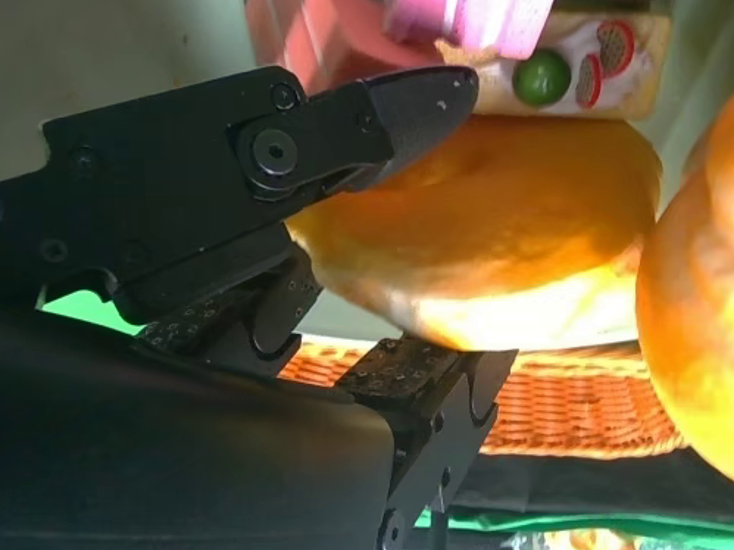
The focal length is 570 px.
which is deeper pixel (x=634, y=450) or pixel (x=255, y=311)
pixel (x=634, y=450)
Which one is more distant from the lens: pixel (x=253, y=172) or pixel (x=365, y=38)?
pixel (x=365, y=38)
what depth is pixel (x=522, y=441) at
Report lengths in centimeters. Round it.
38
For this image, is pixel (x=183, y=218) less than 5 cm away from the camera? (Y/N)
N.
